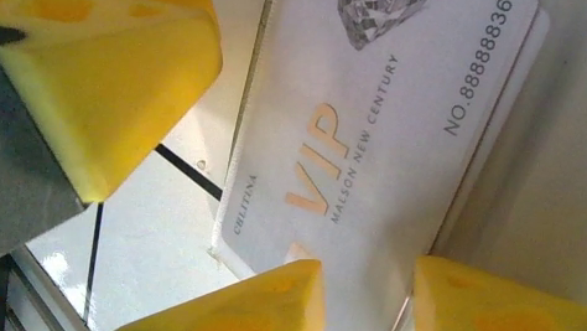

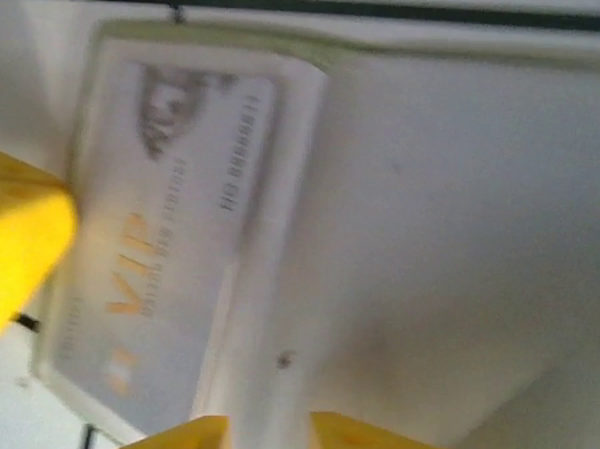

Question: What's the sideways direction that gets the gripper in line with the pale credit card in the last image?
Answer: left

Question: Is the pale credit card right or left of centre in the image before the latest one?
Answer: right

